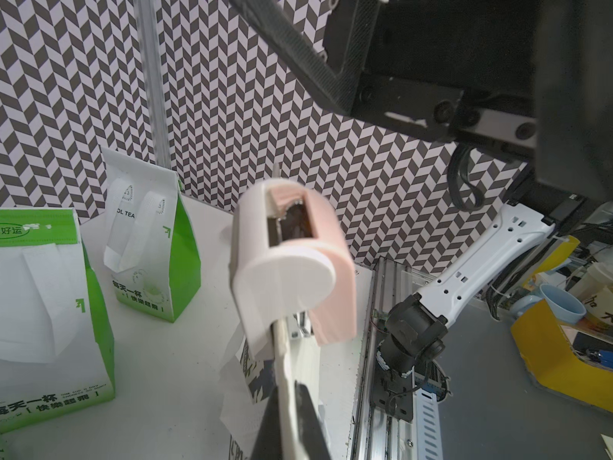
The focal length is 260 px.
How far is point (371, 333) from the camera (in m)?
0.53
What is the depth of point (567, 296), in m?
0.55
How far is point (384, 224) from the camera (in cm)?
68.0
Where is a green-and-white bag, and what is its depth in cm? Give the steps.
Pixel: (152, 259)
Edges: (150, 163), (153, 315)
Size in the image = √((153 - 150)² + (315 - 163)²) = 152 px
Real size ≈ 24.9 cm
Distance from the camera = focal length · real size / size in the image = 260 · 24.9 / 152 = 42.6 cm
